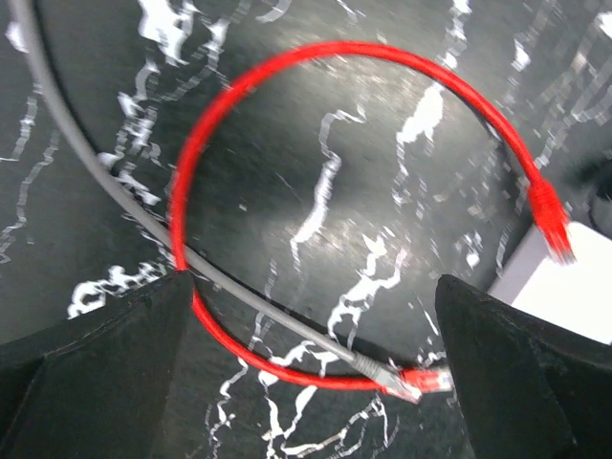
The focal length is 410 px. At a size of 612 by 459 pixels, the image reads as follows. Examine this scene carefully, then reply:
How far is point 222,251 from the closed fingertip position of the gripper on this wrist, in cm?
7.8

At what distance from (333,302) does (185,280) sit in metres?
0.10

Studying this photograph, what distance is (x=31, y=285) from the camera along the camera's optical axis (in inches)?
8.27

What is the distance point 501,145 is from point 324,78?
9.6 centimetres

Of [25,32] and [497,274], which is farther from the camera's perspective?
[497,274]

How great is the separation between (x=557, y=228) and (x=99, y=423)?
8.03 inches

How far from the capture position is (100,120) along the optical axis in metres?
0.19

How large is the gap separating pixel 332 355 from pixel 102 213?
14.5cm

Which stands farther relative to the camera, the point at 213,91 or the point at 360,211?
the point at 360,211

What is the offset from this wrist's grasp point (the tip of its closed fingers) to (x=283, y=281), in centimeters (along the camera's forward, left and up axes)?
(7.2, 1.4, -0.9)

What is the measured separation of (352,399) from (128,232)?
16.2cm

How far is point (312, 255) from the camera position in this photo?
218 millimetres

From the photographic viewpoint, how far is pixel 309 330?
229mm

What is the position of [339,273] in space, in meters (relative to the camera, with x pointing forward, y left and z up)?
(0.223, -0.019, -0.024)

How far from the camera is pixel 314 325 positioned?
0.23 meters

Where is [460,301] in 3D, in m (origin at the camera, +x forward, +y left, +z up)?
(0.123, -0.047, -0.022)

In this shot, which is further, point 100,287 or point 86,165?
point 100,287

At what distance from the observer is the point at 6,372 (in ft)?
0.21

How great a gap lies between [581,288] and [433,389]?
10.5 cm

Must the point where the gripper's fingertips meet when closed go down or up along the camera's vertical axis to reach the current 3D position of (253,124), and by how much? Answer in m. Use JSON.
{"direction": "up", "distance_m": 0.068}

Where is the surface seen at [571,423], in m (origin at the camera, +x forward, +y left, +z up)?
(0.069, -0.046, -0.034)

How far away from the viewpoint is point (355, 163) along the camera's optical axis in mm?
203

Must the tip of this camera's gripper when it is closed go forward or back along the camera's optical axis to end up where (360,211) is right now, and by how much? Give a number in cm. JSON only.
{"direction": "forward", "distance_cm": 6.3}

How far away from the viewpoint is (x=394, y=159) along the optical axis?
8.04 inches

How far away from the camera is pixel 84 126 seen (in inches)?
7.36

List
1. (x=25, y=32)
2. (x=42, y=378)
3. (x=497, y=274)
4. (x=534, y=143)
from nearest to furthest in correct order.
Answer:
(x=42, y=378), (x=25, y=32), (x=534, y=143), (x=497, y=274)

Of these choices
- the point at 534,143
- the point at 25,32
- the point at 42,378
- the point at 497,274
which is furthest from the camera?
the point at 497,274
